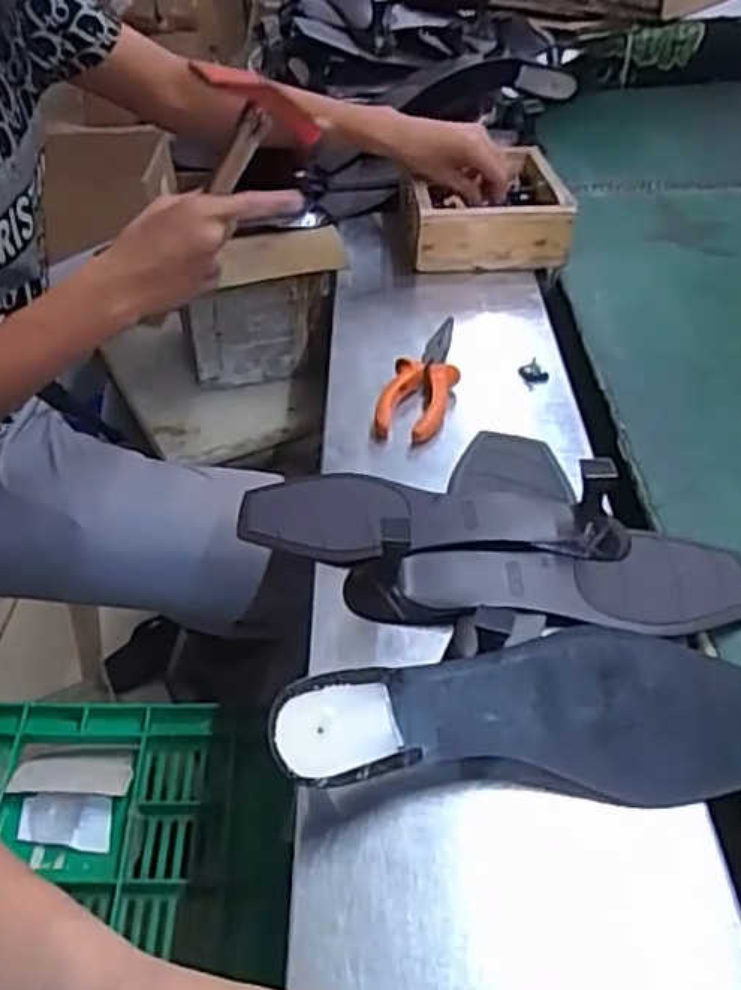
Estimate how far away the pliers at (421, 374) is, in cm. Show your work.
Opposite edges: (453, 322), (411, 439)
Real size across the line of sight ≈ 10.2 cm
Size in the image = √((453 − 411)² + (439 − 322)²) = 124 px
Focal length ≈ 840 px
Depth = focal length × real size ÷ size in the image = 840 × 10.2 ÷ 124 = 69.1 cm
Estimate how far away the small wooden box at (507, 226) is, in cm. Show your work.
Opposite edges: (401, 208), (577, 208)
Real size across the line of sight ≈ 18.6 cm
Size in the image = 577 − 401 = 176 px
Depth = focal length × real size ÷ size in the image = 840 × 18.6 ÷ 176 = 88.8 cm
